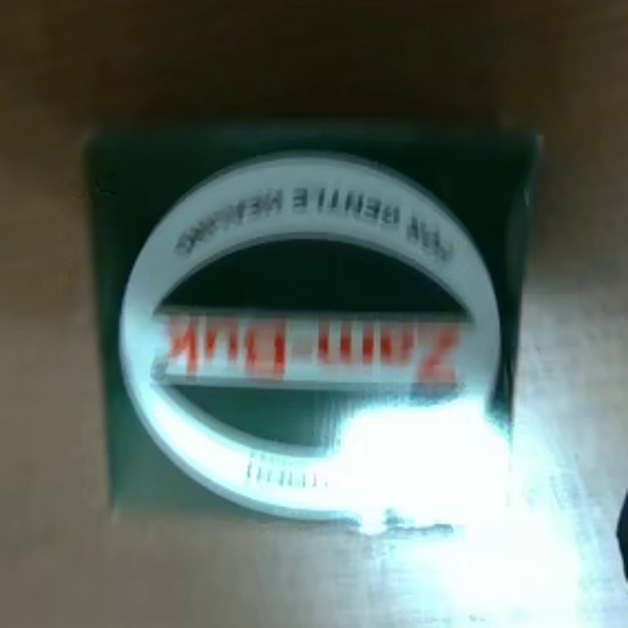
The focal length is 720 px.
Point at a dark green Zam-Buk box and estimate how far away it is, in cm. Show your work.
Pixel: (312, 250)
Edge pixels: (100, 328), (516, 328)
Size in pixels = 516 − 100 = 416 px
Physical size ≈ 6.1 cm
Distance = focal length × physical size / size in pixels = 720 × 6.1 / 416 = 10.6 cm
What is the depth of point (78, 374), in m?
0.139
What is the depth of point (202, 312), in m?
0.106
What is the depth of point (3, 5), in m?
0.122
